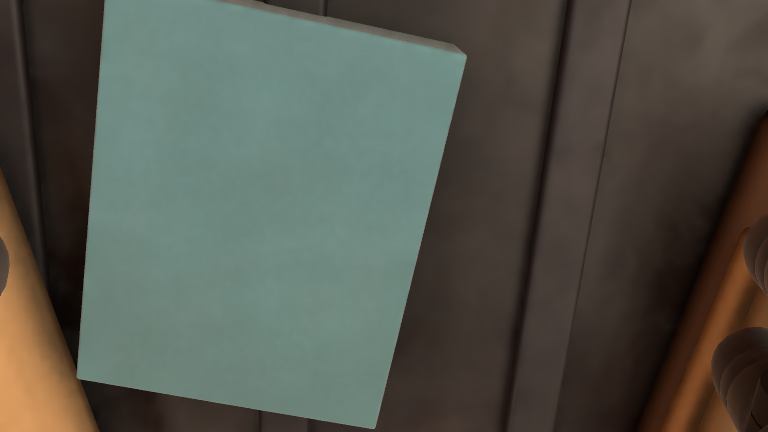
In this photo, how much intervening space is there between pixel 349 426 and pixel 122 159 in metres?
0.15

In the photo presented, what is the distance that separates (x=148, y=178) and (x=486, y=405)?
168 mm

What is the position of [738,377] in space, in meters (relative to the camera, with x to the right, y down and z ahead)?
(0.076, 0.035, 0.147)

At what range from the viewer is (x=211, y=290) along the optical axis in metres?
0.23

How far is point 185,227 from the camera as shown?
0.23 meters

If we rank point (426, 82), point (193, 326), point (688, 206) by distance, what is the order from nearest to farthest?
point (426, 82)
point (193, 326)
point (688, 206)

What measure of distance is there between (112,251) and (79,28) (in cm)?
8.0

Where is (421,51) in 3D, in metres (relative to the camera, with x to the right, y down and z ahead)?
(0.011, -0.050, 0.209)

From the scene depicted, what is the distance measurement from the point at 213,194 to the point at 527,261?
0.12m

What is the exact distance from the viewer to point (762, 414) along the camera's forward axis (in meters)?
0.13

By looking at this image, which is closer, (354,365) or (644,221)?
(354,365)

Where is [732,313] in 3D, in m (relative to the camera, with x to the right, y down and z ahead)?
(0.129, 0.036, 0.253)

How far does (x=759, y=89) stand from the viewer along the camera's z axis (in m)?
0.25

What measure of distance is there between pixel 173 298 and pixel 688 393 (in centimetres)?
19.7

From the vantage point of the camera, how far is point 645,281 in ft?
0.90

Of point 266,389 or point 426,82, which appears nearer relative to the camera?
point 426,82

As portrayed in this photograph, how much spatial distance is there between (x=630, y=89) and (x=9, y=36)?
0.719 feet

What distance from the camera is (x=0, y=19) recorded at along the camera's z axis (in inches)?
9.15

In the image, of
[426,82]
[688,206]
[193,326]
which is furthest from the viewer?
[688,206]

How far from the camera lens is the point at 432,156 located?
220 mm

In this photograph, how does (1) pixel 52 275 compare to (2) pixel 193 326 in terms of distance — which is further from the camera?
(1) pixel 52 275

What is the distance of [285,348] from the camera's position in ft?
0.80

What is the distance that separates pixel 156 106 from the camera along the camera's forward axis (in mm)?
214
